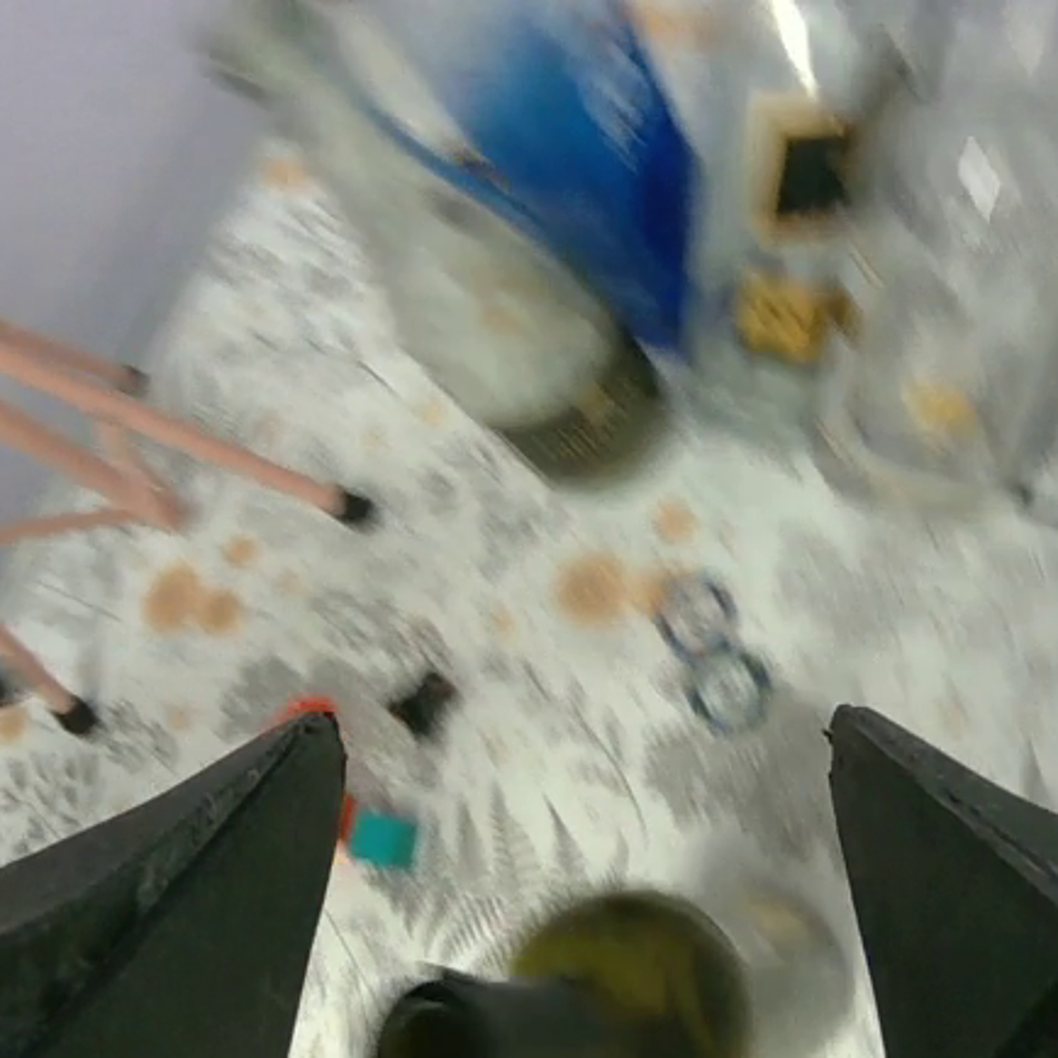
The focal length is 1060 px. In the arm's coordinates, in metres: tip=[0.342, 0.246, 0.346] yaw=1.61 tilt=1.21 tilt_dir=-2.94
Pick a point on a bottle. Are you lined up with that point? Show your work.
Bottle: at (505, 327)
Where the gripper would land, going straight down: (900, 857)
Gap right in the image ≈ -0.112 m
Gap up in the image ≈ 0.196 m
Image right, in the arm's axes = (cos(yaw), sin(yaw)) = (cos(1.61), sin(1.61)) = (-0.039, 0.999)
Image up, in the arm's axes = (-sin(yaw), cos(yaw)) = (-0.999, -0.039)
Move = gap right × image right + gap up × image up = -0.112 × (-0.039, 0.999) + 0.196 × (-0.999, -0.039) = (-0.191, -0.120) m
Target = tip + move = (0.342, 0.246) + (-0.191, -0.120) = (0.151, 0.126) m
Distance to move = √((-0.191)² + (-0.120)²) = 0.226 m
Lined up (within 0.02 m)? 0.226 ≥ 0.02, so no
